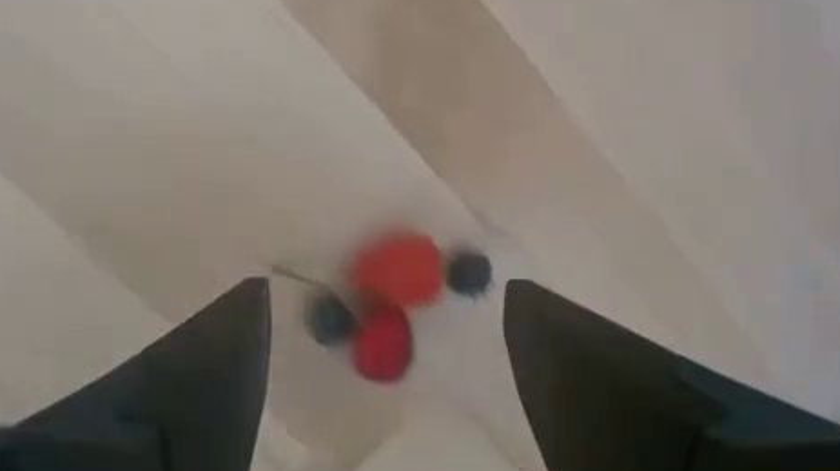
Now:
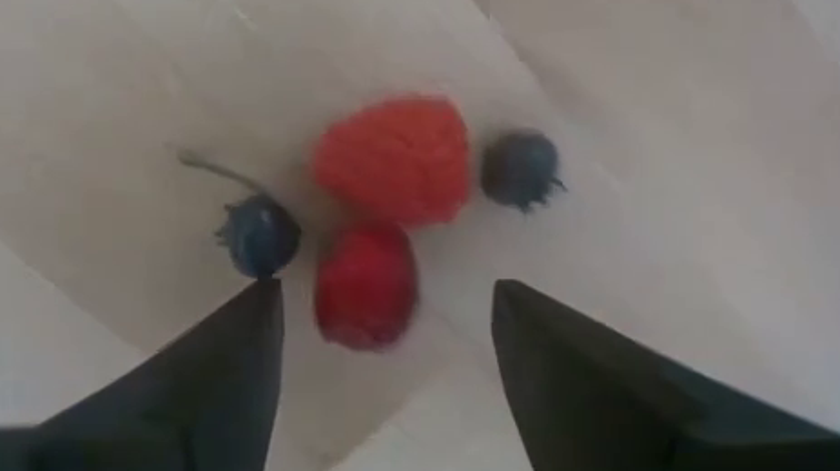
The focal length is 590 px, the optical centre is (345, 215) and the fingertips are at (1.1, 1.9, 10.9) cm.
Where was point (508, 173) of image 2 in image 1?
[464, 278]
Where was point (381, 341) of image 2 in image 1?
[396, 377]
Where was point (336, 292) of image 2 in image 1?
[366, 351]
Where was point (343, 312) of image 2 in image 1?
[370, 363]
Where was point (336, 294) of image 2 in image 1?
[366, 352]
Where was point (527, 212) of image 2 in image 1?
[475, 302]
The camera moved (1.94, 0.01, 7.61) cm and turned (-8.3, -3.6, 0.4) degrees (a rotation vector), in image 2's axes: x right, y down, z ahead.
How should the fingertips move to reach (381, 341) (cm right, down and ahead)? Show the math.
Same point in image 1: (396, 377)
Lens distortion: small
With the camera's turn undone = (396, 377) rotated by (8.3, 3.6, -0.4) degrees = (432, 288)
Parallax in y = 288 − 341 = -53 px
Pixels from centre = 288 − 215 = 73 px
Depth = (focal length × move down − pixels from centre × move ahead) / parallax = (590 × 0.01 − 73 × 7.61) / (-53) = (5.9 − 555.53) / (-53) = -549.63 / (-53) = 10.4 cm
Right of the camera = (x − centre x) × depth / focal length = (381 − 345) × 10.4 / 590 = 0.6 cm
Down from the camera = (y − centre y) × depth / focal length = (341 − 215) × 10.4 / 590 = 2.2 cm
Offset = (right, down, depth) − fingertips = (0.6, 2.2, 10.4) − (1.1, 1.9, 10.9) = (-0.5, 0.3, -0.5) cm
Between the fingers? yes
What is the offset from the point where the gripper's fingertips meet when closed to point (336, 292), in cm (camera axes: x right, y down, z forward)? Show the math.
Same point in image 1: (366, 351)
Lens distortion: small
With the camera's turn undone = (366, 351) rotated by (8.3, 3.6, -0.4) degrees = (403, 263)
Parallax in x = 403 − 336 = 67 px
Pixels from centre = 403 − 345 = 58 px
Depth = (focal length × move right − pixels from centre × move ahead) / parallax = (590 × 1.94 − 58 × 7.61) / 67 = (1144.6 − 441.38) / 67 = 703.22 / 67 = 10.5 cm
Right of the camera = (x − centre x) × depth / focal length = (336 − 345) × 10.5 / 590 = -0.2 cm
Down from the camera = (y − centre y) × depth / focal length = (292 − 215) × 10.5 / 590 = 1.4 cm
Offset = (right, down, depth) − fingertips = (-0.2, 1.4, 10.5) − (1.1, 1.9, 10.9) = (-1.3, -0.5, -0.4) cm
Between the fingers? yes
